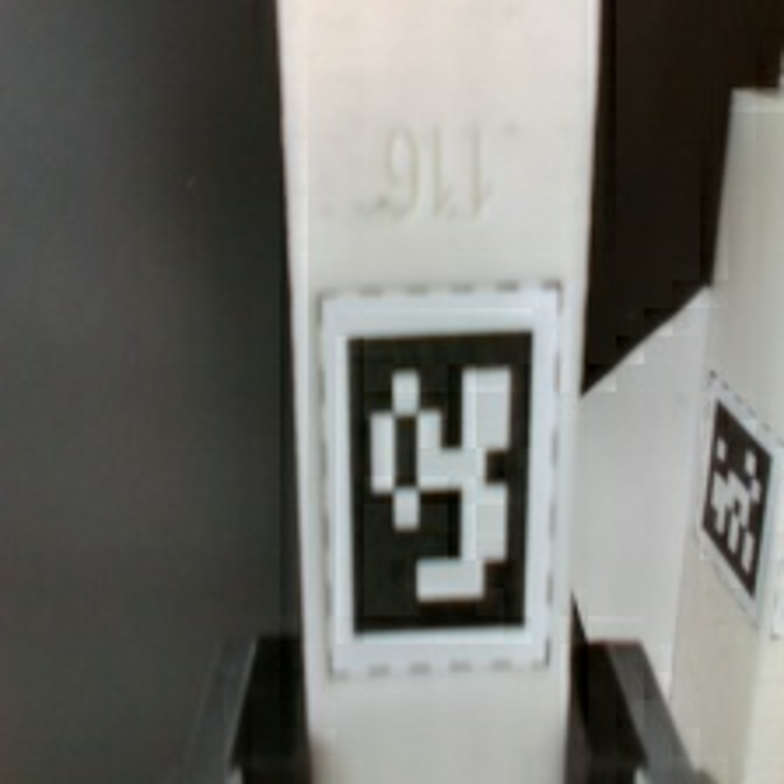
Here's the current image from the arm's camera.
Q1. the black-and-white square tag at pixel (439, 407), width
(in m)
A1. roughly 0.03 m

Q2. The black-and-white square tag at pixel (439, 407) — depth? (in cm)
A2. roughly 6 cm

